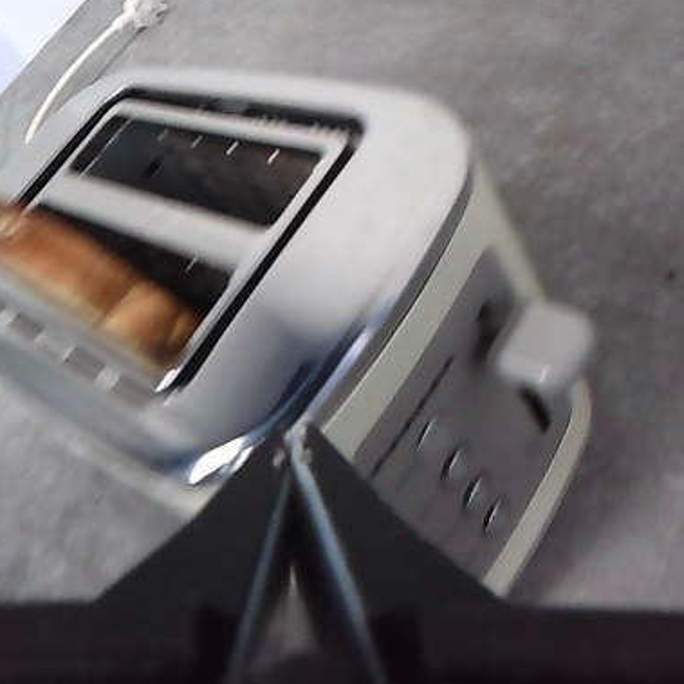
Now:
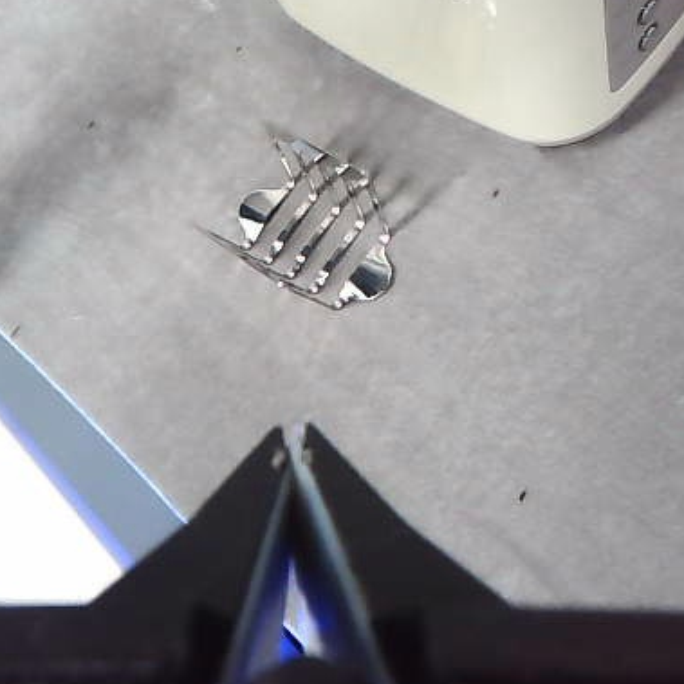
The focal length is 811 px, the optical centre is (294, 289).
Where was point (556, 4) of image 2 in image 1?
hidden
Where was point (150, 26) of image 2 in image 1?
[18, 477]
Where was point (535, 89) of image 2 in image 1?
hidden
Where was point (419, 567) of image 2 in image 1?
on the gripper
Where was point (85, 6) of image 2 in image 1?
out of view
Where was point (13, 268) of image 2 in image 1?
out of view
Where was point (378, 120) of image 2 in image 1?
hidden
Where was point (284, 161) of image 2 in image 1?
hidden
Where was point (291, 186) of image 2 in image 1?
out of view
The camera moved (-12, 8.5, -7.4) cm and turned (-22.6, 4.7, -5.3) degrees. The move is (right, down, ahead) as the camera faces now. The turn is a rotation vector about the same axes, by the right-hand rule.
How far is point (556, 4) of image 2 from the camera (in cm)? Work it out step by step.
Match in image 1: hidden, so can't triangulate
Estimated depth ≈ 32.4 cm
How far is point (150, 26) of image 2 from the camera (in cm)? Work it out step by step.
Match in image 1: (18, 477)
Lens distortion: small
Without the rotation = (18, 477) rotated by (22.6, -4.7, 5.3) degrees = (-59, 123)
Parallax in x = -59 - 150 = -209 px
Pixels from centre = -59 - 294 = -353 px
Depth = (focal length · move right - pixels from centre · move ahead) / parallax = (811 · (-12) - (-353) · (-7.4)) / (-209) = (-9732 - 2612.2) / (-209) = -12344.2 / (-209) = 59.1 cm
